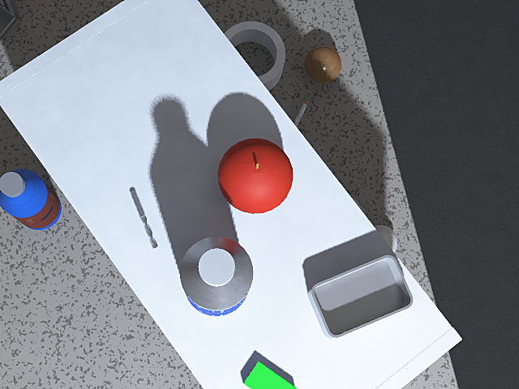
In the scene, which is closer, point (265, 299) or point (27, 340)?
point (265, 299)

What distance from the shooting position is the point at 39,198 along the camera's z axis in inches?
41.25

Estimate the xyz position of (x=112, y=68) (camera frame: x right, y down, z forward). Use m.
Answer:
(-0.156, -0.134, 0.847)

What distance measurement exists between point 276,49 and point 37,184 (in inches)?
15.79

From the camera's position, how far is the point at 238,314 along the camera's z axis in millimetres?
800

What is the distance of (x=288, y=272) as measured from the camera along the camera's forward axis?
81.2 cm

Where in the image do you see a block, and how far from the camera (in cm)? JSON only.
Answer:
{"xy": [265, 378], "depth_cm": 77.6}

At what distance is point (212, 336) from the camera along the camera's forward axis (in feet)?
2.61

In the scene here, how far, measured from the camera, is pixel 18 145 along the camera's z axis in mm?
1187

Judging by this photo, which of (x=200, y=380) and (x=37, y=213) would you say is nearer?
(x=200, y=380)

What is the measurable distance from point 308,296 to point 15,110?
35.8cm

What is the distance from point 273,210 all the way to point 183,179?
98 millimetres

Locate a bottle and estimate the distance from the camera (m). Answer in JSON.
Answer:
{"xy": [29, 199], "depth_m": 1.035}

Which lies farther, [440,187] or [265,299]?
[440,187]

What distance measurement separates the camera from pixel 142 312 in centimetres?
114.6

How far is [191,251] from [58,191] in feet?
1.76

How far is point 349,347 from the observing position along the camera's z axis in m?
0.80

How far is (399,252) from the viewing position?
3.884 feet

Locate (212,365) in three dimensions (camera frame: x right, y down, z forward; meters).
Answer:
(-0.047, 0.169, 0.789)
